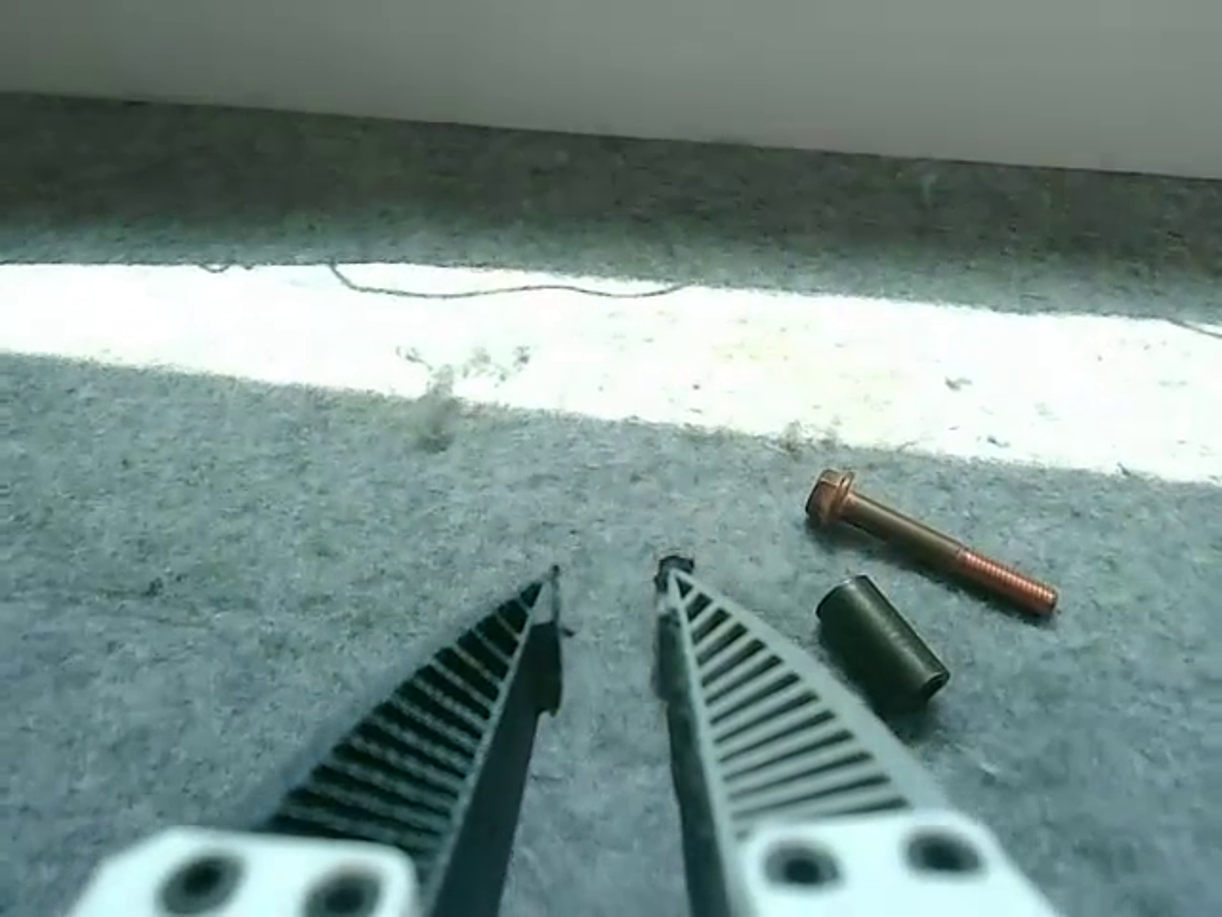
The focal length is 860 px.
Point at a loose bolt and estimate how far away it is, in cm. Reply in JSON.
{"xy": [930, 545], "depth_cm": 25.8}
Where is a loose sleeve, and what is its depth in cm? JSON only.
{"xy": [883, 644], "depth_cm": 22.8}
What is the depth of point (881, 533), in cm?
26.4
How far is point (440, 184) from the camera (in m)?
0.407
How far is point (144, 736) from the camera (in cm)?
21.7
